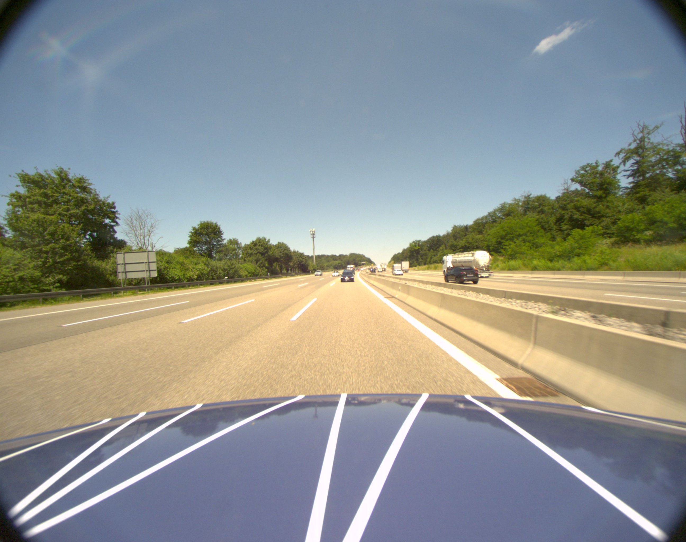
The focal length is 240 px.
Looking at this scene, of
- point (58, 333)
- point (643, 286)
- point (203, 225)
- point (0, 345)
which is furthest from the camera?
point (203, 225)

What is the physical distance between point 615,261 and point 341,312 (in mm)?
33688

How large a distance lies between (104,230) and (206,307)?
24536 mm

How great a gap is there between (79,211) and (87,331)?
2499cm

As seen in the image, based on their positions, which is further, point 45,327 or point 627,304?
point 627,304

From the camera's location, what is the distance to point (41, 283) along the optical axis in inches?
684

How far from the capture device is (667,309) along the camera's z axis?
27.1ft

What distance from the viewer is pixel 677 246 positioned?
2296cm

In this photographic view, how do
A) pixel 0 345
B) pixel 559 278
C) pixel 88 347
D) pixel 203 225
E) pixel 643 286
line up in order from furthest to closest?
pixel 203 225 > pixel 559 278 > pixel 643 286 > pixel 0 345 > pixel 88 347

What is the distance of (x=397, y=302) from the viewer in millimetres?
11711

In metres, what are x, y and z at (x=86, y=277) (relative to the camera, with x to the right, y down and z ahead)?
(-22.35, 0.33, 20.91)

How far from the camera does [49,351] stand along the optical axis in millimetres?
5505

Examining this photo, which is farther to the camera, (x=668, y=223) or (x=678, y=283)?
(x=668, y=223)

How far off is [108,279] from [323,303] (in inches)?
930

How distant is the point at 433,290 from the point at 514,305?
5.09 meters

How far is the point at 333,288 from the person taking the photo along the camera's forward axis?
71.9ft

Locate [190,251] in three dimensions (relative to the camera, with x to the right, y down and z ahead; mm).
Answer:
(-24772, -3584, 38698)

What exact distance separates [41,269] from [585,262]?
5284 cm

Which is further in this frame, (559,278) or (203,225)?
(203,225)

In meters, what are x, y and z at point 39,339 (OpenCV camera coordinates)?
(-8.33, 1.81, 6.58)

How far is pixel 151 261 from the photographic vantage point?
2213cm

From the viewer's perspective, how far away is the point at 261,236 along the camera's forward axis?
70118 millimetres

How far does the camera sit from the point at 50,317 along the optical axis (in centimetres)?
1012
